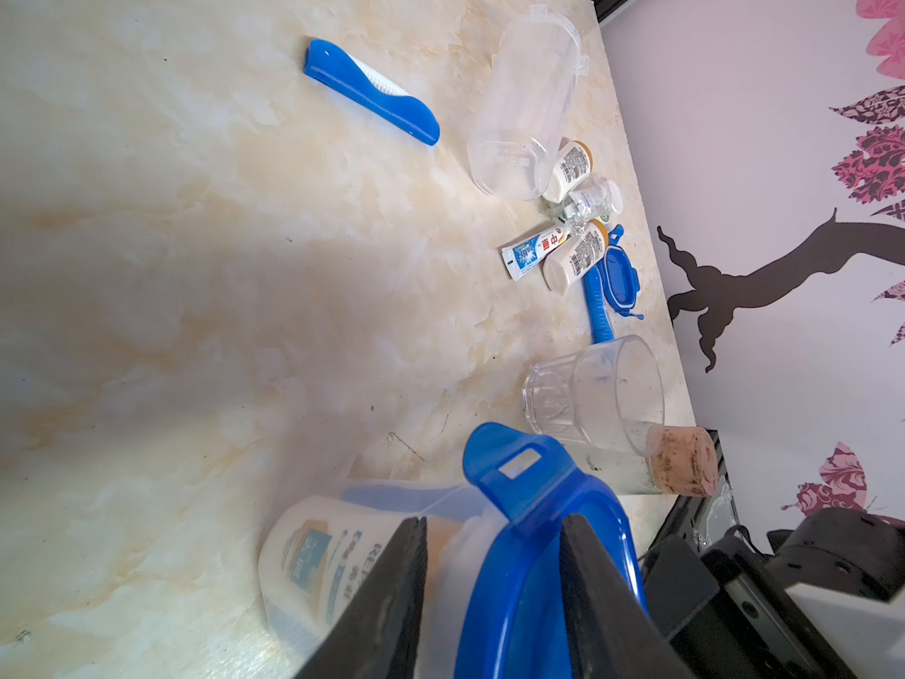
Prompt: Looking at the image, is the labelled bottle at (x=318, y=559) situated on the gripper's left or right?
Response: Left, judging by the image.

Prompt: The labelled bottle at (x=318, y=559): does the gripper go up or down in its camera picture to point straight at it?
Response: It's down.

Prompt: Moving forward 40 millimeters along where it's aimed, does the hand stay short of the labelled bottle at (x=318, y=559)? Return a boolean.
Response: false

